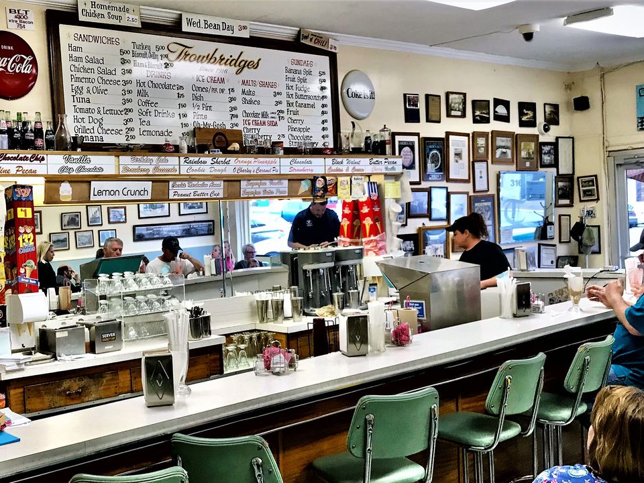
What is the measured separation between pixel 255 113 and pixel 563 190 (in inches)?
185

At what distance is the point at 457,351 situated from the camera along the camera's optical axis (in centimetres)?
380

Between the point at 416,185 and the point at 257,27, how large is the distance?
2.43 m

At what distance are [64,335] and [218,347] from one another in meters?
1.13

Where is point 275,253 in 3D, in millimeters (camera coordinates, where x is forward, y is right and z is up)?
(6850, -435, -109)

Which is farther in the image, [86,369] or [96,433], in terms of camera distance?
[86,369]

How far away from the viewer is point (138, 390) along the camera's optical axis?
188 inches

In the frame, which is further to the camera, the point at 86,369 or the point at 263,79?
the point at 263,79

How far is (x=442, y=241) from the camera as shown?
8.06 m

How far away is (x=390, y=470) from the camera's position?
312cm

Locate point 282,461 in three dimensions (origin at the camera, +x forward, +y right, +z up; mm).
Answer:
(3232, -173, -967)

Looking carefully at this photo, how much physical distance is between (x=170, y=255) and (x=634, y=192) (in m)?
6.01

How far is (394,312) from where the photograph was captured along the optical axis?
418 centimetres

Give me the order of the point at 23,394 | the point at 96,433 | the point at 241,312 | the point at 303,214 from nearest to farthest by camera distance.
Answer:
the point at 96,433 < the point at 23,394 < the point at 241,312 < the point at 303,214

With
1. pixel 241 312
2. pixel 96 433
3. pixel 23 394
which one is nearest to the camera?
pixel 96 433

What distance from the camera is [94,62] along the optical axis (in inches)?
217

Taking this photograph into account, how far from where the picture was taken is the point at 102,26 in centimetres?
555

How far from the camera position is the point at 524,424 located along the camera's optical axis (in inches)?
158

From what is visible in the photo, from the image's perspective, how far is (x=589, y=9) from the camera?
21.7ft

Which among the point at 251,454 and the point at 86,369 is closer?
the point at 251,454

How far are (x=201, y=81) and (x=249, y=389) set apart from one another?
371 cm

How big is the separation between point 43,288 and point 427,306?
2.74 m

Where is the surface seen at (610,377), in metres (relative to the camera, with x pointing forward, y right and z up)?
(4.44, 1.70, -0.80)
